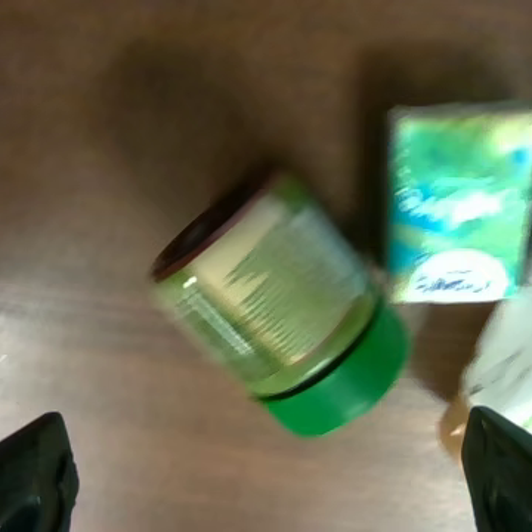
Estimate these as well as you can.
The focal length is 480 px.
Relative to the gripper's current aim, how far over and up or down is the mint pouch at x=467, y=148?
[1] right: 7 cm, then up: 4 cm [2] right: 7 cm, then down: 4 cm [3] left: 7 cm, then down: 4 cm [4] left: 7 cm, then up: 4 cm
1
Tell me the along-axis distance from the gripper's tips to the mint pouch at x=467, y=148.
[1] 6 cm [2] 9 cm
2
